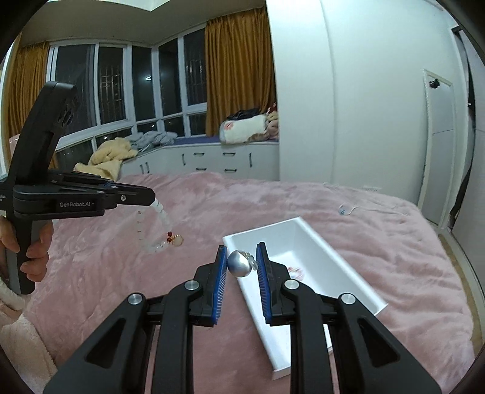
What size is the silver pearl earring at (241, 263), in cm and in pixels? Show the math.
True size: about 1.8 cm
Opposite edges: (233, 251), (248, 275)
Size in the image = sqrt((248 - 233)^2 + (275 - 251)^2) = 28 px
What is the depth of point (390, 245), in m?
0.39
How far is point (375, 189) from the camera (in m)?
1.16
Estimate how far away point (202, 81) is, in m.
2.19
